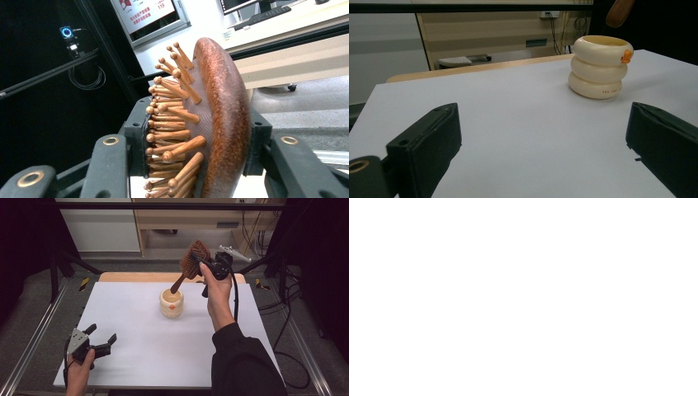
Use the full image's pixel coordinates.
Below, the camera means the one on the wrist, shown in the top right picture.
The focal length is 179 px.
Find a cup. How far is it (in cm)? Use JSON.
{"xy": [599, 67], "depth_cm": 30.5}
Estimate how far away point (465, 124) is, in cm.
26.5
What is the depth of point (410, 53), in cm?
121.3
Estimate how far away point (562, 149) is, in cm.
22.8
